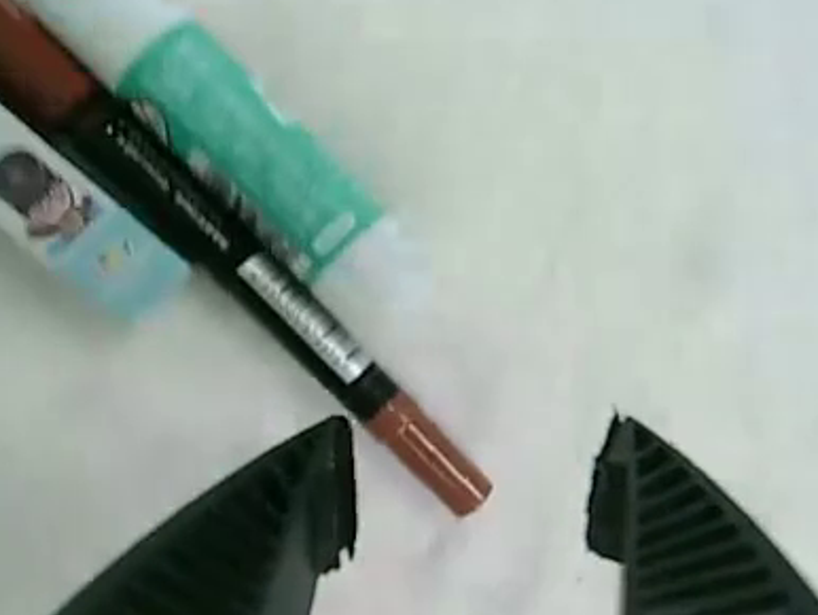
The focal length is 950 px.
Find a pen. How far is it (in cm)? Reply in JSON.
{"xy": [28, 71], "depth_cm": 16.3}
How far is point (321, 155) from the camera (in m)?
0.161
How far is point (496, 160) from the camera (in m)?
0.178
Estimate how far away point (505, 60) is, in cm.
17.9
